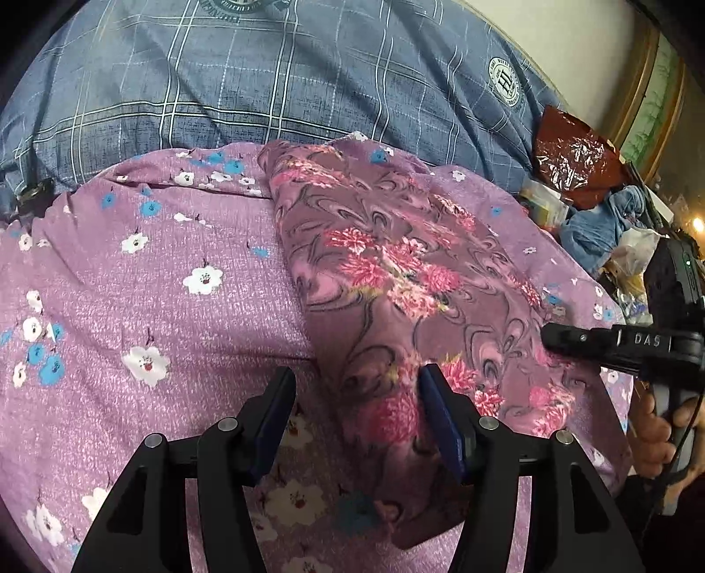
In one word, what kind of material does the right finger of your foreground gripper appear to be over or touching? Fabric
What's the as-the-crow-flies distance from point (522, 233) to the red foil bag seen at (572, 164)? 40.2 cm.
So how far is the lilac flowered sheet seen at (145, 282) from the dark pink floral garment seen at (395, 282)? 16.0 cm.
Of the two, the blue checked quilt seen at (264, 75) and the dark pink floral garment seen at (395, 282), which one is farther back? The blue checked quilt.
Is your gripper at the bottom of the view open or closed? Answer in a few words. It is open.
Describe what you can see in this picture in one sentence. A dark pink floral cloth lies on a lilac flowered sheet with blue checked fabric behind it, black gripper fingers in the foreground, and a hand holding another black gripper at the right.
